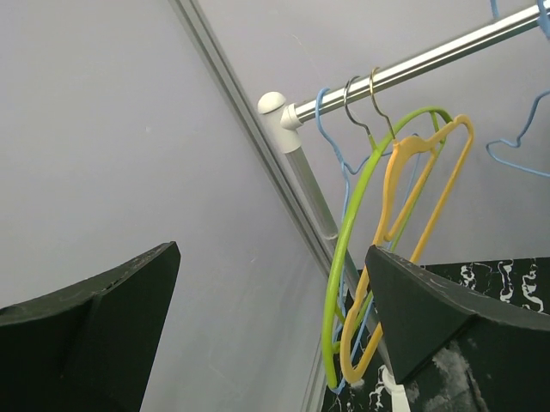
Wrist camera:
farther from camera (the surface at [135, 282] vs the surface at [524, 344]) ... the surface at [135, 282]
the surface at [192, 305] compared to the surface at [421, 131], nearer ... the surface at [192, 305]
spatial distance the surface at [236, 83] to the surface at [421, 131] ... 353 mm
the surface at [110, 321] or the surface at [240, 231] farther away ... the surface at [240, 231]
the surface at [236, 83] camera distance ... 642 mm
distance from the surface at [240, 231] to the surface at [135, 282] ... 524 mm
